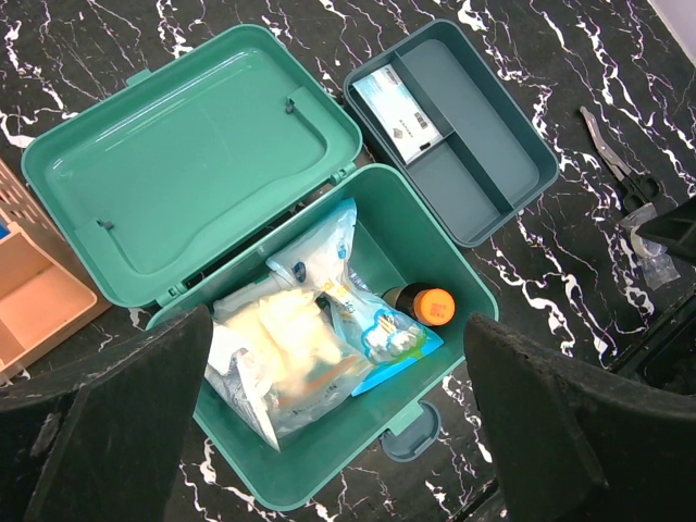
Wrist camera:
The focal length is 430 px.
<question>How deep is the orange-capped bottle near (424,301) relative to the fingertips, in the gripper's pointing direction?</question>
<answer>11.1 centimetres</answer>
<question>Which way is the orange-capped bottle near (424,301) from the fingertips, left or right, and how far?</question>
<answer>6.7 centimetres right</answer>
